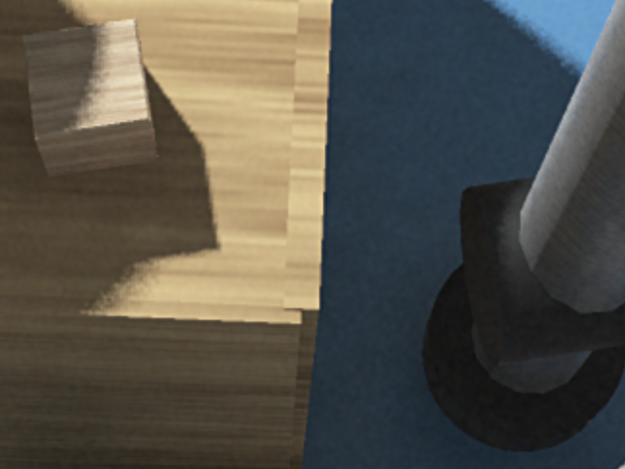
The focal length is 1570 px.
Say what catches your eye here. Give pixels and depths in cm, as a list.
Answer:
- block (89,97): 36.2 cm

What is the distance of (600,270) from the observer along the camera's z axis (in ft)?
1.420

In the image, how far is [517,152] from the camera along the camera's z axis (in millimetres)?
644

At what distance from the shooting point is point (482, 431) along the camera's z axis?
586 millimetres

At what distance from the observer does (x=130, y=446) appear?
0.532m
